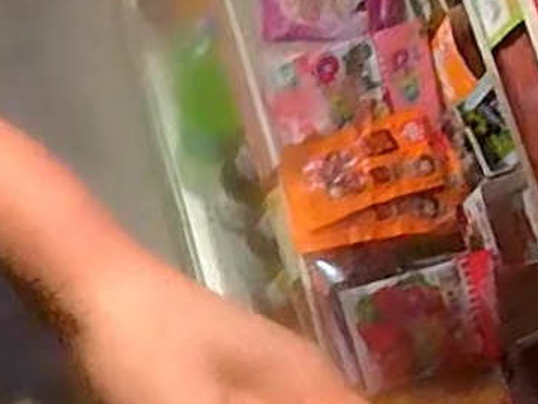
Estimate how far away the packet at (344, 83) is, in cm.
77.3
